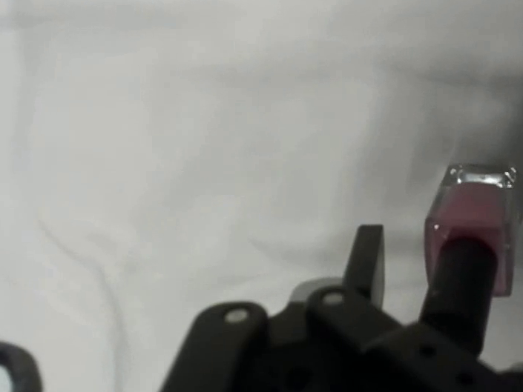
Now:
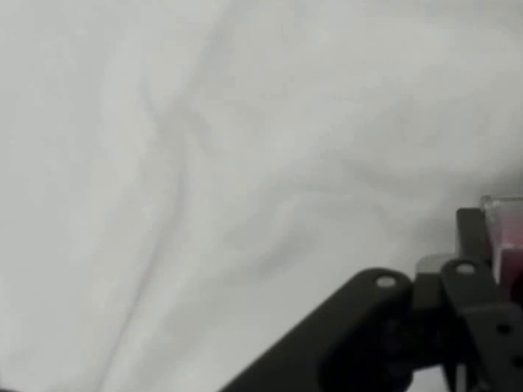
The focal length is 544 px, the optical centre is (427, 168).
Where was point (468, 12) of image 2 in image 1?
[326, 74]
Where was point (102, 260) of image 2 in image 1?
[70, 388]
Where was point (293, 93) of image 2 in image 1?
[186, 192]
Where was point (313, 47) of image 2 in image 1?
[187, 144]
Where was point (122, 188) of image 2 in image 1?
[61, 319]
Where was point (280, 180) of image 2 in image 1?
[207, 275]
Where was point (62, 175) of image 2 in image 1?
out of view
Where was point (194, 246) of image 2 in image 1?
[151, 354]
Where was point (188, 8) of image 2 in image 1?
[47, 135]
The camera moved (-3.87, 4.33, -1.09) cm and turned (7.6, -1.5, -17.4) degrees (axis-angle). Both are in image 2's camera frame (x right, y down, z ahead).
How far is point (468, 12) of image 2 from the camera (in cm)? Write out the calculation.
Same point in image 1: (326, 74)
Lens distortion: small
With the camera's turn undone = (326, 74) rotated by (-7.6, 1.5, 17.4) degrees = (363, 123)
Disparity in y = 123 − 12 = 111 px
Pixels from centre = 123 − 168 = -45 px
Depth = (focal length × move down − pixels from centre × move ahead) ÷ disparity = (544 × 4.33 − (-45) × (-1.09)) ÷ 111 = (2355.52 − 49.05) ÷ 111 = 2306.47 ÷ 111 = 20.8 cm
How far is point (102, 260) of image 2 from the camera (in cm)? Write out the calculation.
Same point in image 1: (70, 388)
Lens distortion: small
With the camera's turn undone = (70, 388) rotated by (-7.6, 1.5, 17.4) degrees = (11, 349)
Disparity in x = 11 − 102 = -91 px
Pixels from centre = 11 − 427 = -416 px
Depth = (focal length × move right − pixels from centre × move ahead) ÷ disparity = (544 × (-3.87) − (-416) × (-1.09)) ÷ (-91) = (-2105.28 − 453.44) ÷ (-91) = -2558.72 ÷ (-91) = 28.1 cm
